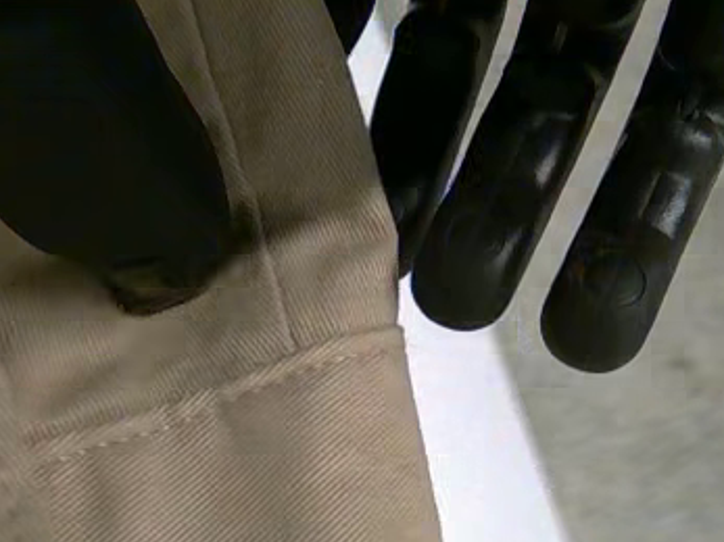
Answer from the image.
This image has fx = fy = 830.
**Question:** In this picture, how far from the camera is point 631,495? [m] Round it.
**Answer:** It's 0.53 m away.

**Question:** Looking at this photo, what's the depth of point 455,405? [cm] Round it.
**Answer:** Roughly 43 cm.

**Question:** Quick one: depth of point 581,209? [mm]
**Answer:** Close to 524 mm.

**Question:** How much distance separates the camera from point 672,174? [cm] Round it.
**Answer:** Depth: 12 cm.

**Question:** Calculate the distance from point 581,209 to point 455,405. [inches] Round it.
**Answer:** It's about 7 in.

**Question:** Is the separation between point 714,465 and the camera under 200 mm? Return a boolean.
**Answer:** False

